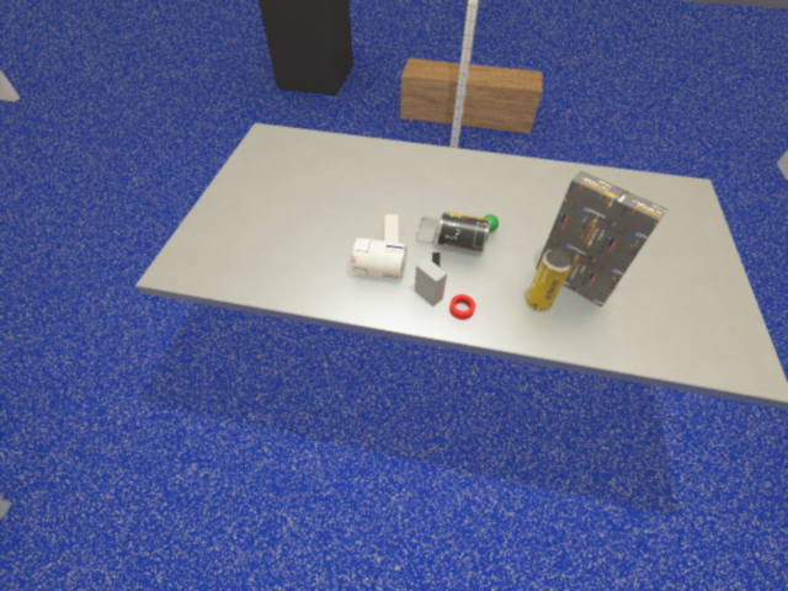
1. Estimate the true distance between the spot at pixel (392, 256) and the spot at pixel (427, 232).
17.7 cm
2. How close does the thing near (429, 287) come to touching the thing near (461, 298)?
1.9 cm
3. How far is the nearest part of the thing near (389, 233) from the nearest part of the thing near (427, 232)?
4.1 cm
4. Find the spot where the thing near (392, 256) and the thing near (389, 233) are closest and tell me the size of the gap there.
1.4 cm
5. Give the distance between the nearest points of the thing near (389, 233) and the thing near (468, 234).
8.5 cm
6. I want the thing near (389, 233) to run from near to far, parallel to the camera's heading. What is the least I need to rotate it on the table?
0°
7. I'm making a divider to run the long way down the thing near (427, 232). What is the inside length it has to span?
7.6 cm
